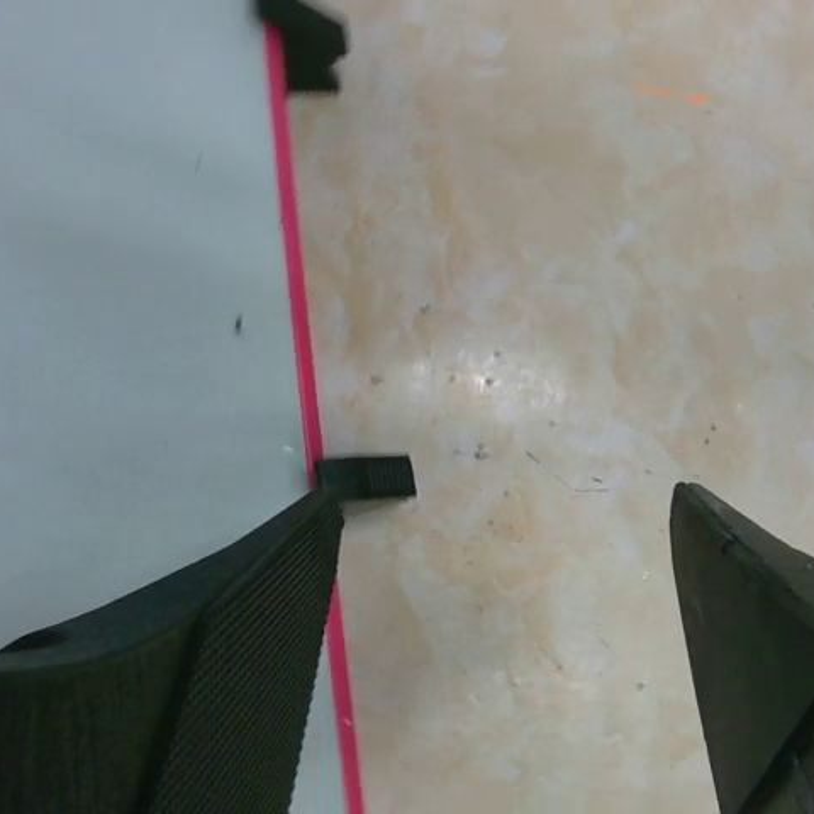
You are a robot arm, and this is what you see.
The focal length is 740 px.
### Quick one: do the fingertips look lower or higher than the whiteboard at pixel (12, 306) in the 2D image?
Lower.

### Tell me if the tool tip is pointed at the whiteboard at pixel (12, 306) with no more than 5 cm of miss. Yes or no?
No.

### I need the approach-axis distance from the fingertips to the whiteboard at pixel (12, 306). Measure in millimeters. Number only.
49

